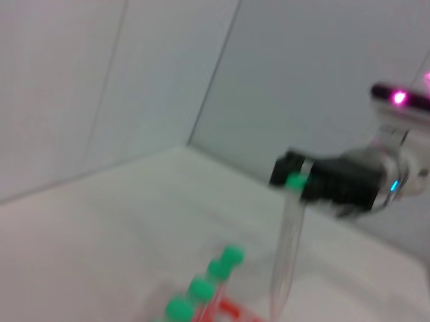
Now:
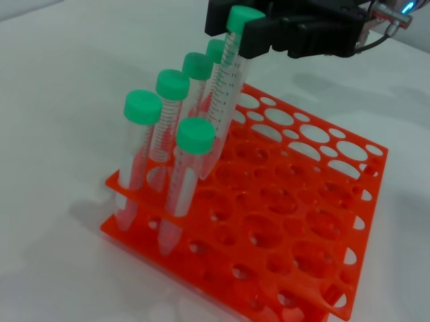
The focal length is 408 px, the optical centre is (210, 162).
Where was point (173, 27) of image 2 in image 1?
[161, 209]
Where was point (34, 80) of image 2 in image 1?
[18, 273]
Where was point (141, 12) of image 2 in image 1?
[134, 191]
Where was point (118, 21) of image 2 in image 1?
[111, 201]
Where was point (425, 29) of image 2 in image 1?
[394, 221]
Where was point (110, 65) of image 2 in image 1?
[96, 253]
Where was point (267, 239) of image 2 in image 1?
out of view
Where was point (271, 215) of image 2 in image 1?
out of view
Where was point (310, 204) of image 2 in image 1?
out of view
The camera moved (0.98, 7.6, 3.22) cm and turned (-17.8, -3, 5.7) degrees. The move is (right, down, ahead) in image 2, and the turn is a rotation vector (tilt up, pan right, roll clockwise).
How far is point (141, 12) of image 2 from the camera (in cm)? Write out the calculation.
Match in image 1: (134, 191)
Lens distortion: small
With the camera's turn undone = (134, 191) rotated by (17.8, 3, -5.7) degrees = (151, 69)
Parallax in y = 69 − 12 = 57 px
Pixels from centre = 69 − 162 = -93 px
Depth = (focal length × move down − pixels from centre × move ahead) ÷ parallax = (408 × 7.6 − (-93) × 3.22) ÷ 57 = (3100.8 − (-299.46)) ÷ 57 = 3400.26 ÷ 57 = 59.7 cm
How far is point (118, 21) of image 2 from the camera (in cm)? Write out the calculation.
Match in image 1: (111, 201)
Lens distortion: small
With the camera's turn undone = (111, 201) rotated by (17.8, 3, -5.7) degrees = (130, 82)
Parallax in y = 82 − 21 = 61 px
Pixels from centre = 82 − 162 = -80 px
Depth = (focal length × move down − pixels from centre × move ahead) ÷ parallax = (408 × 7.6 − (-80) × 3.22) ÷ 61 = (3100.8 − (-257.6)) ÷ 61 = 3358.4 ÷ 61 = 55.1 cm
